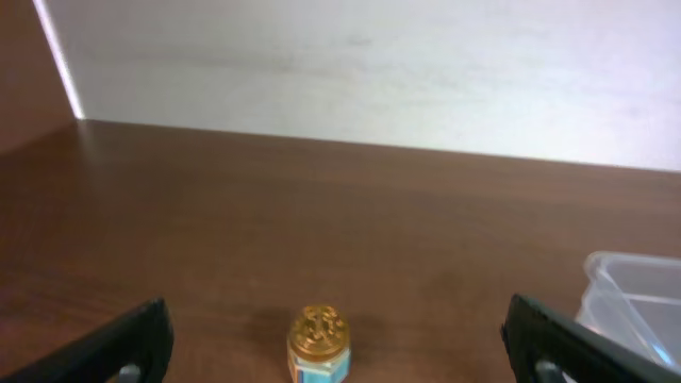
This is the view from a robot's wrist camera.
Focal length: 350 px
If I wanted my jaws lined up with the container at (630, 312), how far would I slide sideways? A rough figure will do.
0.17 metres to the right
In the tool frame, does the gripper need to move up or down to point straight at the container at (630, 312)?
down
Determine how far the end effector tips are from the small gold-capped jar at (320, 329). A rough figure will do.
0.14 metres
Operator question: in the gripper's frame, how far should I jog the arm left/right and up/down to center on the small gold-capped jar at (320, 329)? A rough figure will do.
0.01 metres to the left, 0.11 metres down
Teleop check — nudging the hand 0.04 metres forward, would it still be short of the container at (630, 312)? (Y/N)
Y
